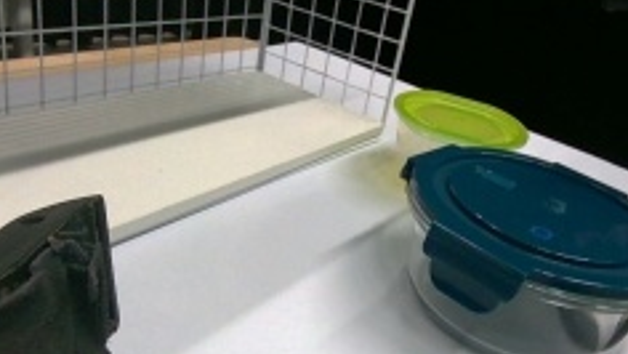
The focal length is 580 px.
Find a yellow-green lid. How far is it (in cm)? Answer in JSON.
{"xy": [459, 121], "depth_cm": 44.4}
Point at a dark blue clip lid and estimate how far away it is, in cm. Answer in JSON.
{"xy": [538, 246], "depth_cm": 27.1}
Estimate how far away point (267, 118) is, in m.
0.480
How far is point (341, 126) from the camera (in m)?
0.500
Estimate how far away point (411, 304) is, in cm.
32.3
